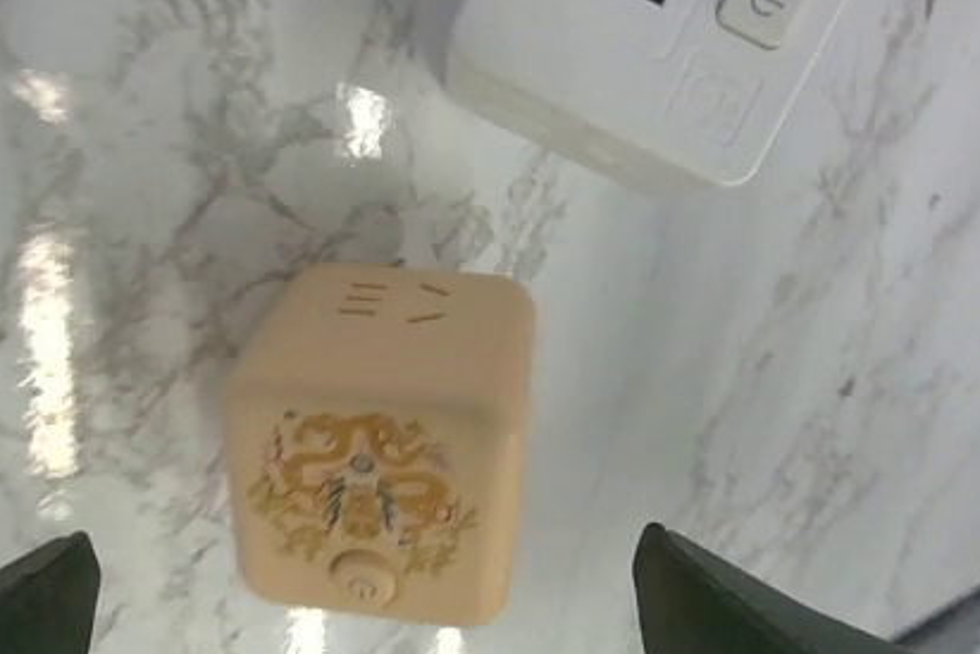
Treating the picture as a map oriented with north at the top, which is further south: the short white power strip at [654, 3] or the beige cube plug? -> the beige cube plug
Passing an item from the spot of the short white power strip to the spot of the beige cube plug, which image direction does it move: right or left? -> left
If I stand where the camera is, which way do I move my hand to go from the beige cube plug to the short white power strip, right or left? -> right
